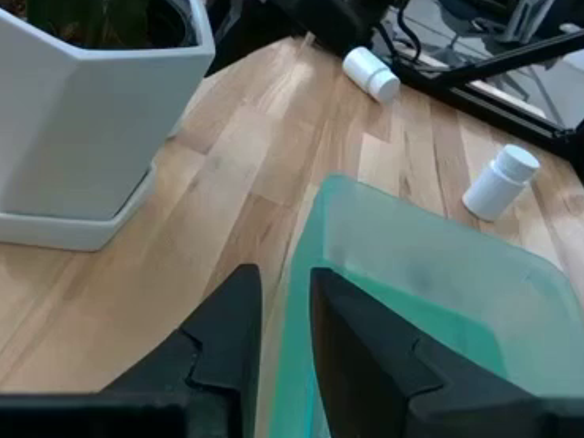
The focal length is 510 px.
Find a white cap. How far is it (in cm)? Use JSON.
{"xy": [516, 162], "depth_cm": 46.8}
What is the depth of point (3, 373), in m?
0.240
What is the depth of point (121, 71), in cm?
22.4
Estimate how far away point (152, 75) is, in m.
0.237
